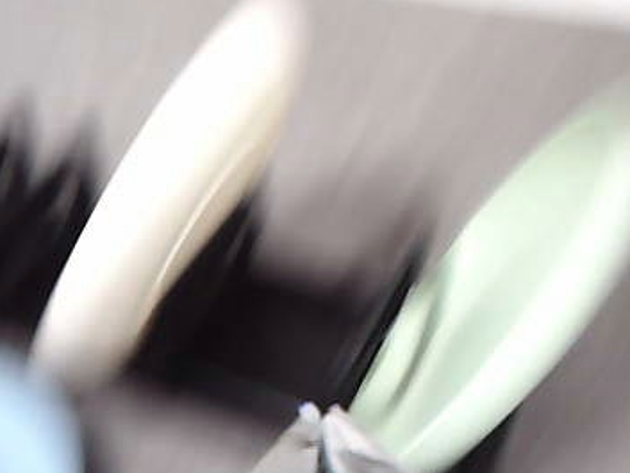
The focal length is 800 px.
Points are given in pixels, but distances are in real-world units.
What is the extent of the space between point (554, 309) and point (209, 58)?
0.17m

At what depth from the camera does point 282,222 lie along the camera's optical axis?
0.55 metres

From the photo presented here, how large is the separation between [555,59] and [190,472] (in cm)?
45.4

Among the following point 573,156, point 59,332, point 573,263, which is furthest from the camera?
point 573,156

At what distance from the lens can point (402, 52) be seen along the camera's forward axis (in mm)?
687

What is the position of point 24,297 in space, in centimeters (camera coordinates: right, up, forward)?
(-17.9, -3.8, 49.7)

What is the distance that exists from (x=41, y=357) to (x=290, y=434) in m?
0.28

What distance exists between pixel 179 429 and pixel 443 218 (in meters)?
0.23

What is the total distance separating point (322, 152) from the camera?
0.60m

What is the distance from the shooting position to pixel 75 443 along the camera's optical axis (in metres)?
0.42

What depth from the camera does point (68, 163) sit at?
506 millimetres

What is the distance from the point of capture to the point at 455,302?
0.44 m

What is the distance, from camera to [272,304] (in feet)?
1.59

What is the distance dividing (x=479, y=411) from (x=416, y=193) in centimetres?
30.5

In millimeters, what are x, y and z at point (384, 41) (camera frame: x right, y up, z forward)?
(60, 167, 701)

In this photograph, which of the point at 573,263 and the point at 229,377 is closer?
the point at 573,263

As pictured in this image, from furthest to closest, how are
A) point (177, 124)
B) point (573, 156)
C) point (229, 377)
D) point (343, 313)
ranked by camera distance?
point (343, 313), point (229, 377), point (573, 156), point (177, 124)

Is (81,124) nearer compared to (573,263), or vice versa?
(573,263)

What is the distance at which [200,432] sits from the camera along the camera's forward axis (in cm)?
42.6

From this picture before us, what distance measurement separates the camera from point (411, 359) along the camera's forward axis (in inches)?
17.04

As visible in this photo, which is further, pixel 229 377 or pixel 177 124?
pixel 229 377

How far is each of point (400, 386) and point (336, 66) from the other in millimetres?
341

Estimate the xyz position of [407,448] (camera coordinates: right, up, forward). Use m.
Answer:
(0.033, -0.076, 0.284)
